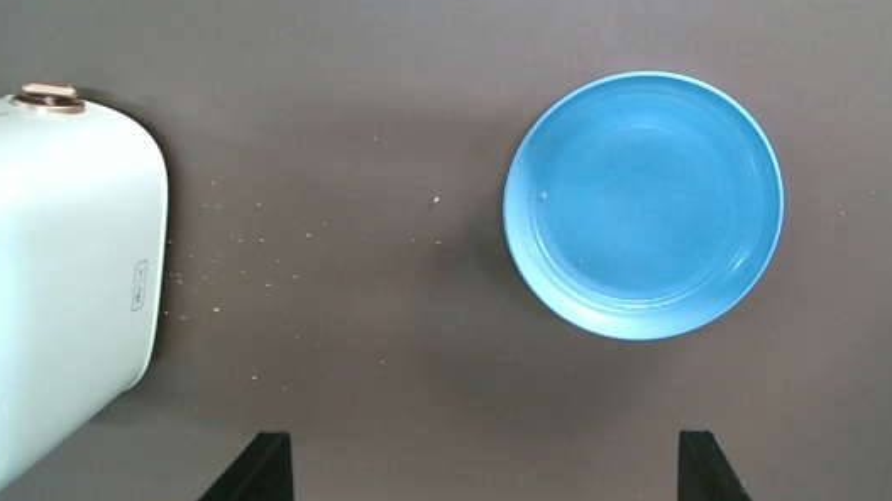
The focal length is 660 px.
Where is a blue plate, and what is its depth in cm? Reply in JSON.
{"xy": [645, 185], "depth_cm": 48.2}
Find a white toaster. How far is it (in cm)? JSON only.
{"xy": [73, 173], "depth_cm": 38.4}
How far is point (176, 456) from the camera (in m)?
0.549
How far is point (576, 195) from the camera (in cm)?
48.4
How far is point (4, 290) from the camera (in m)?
0.344
